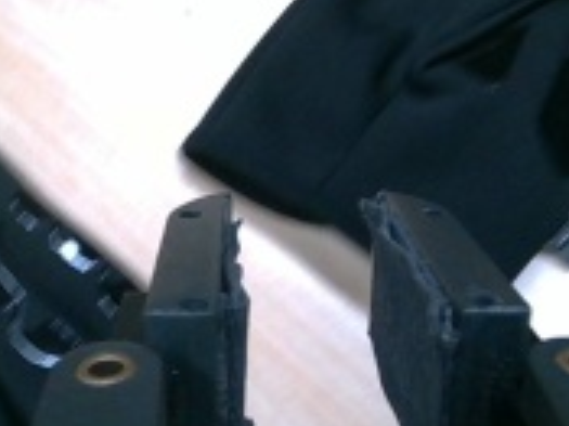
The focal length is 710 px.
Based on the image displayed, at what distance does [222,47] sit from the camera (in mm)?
215

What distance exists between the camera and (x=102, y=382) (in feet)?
0.216

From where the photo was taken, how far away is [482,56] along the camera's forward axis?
0.193 metres

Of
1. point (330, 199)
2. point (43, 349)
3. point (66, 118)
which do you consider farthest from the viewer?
point (66, 118)

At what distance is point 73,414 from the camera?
0.201 ft

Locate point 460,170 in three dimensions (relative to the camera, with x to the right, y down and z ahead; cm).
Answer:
(4.4, -1.1, 18.2)

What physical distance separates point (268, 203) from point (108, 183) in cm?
4.5

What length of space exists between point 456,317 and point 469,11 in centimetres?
15.1

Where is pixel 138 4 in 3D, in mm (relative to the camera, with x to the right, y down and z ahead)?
(-47, -66, 221)

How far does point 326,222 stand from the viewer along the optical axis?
7.45 inches

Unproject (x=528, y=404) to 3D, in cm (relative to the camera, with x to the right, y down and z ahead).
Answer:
(2.4, 1.9, 7.1)

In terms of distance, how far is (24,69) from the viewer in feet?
0.691

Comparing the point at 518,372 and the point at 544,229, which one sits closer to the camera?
the point at 518,372

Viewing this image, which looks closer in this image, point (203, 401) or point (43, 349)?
point (203, 401)

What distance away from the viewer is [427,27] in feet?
0.676

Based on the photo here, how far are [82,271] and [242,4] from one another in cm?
10.1

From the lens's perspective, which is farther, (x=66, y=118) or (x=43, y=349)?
(x=66, y=118)

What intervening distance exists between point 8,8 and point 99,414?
0.633 ft

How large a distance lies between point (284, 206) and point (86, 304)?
0.190 ft

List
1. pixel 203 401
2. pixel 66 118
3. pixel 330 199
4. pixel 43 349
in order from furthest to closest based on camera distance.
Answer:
pixel 66 118 → pixel 330 199 → pixel 43 349 → pixel 203 401

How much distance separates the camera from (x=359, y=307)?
18.4 centimetres

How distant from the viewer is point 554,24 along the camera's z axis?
0.650 feet
